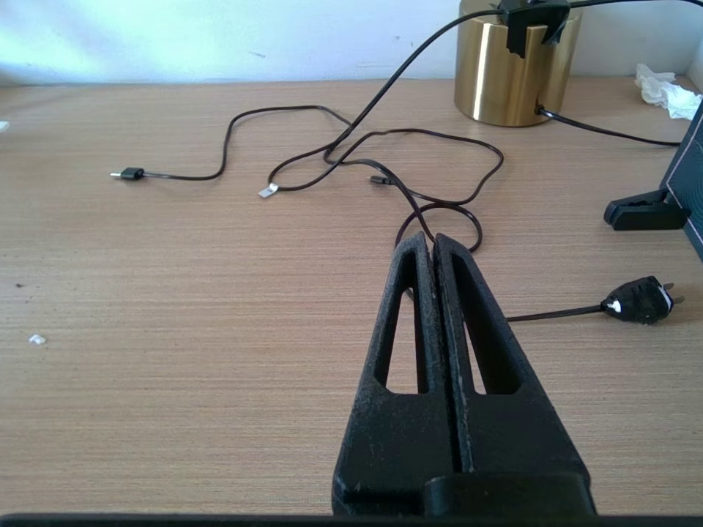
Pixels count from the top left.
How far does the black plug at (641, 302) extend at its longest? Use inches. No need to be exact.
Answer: close to 2 inches
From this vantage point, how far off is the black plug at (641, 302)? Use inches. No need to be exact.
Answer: The camera is 13 inches from the black plug at (641, 302).
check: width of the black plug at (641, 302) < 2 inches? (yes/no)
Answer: Yes
